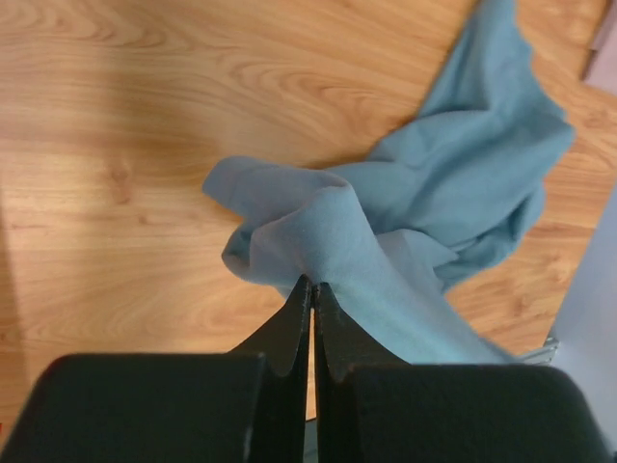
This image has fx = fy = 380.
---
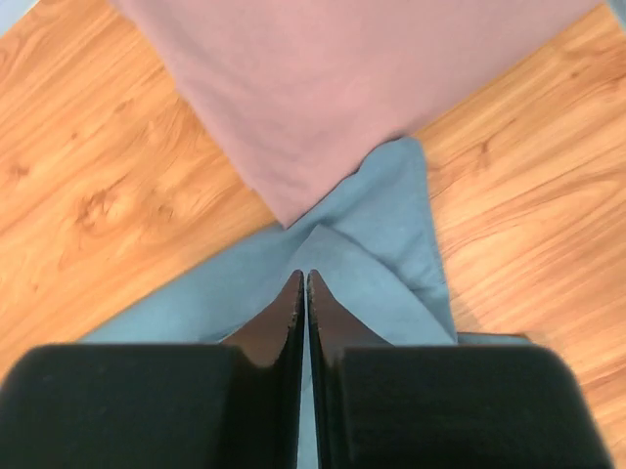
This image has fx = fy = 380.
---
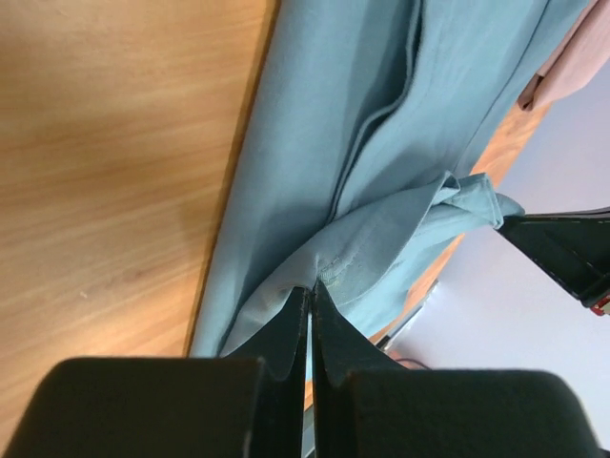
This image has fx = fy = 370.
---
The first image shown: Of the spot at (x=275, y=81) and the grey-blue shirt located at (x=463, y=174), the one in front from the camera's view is the spot at (x=275, y=81).
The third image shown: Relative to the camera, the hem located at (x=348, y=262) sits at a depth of 7 in.
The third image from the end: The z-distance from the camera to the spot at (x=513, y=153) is 15 in.
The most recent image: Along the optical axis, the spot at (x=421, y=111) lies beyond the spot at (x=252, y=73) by 3 in.
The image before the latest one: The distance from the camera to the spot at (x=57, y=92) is 11 in.
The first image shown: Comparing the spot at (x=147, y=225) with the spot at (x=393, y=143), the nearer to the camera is the spot at (x=147, y=225).
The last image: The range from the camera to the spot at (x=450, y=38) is 6 in.
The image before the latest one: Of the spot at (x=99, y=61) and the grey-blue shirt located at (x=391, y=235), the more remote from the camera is the spot at (x=99, y=61).
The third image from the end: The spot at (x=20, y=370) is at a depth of 11 in.
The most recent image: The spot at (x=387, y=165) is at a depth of 8 in.
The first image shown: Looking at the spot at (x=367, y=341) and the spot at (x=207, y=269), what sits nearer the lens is the spot at (x=367, y=341).
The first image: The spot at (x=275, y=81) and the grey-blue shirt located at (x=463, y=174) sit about 8 in from each other.
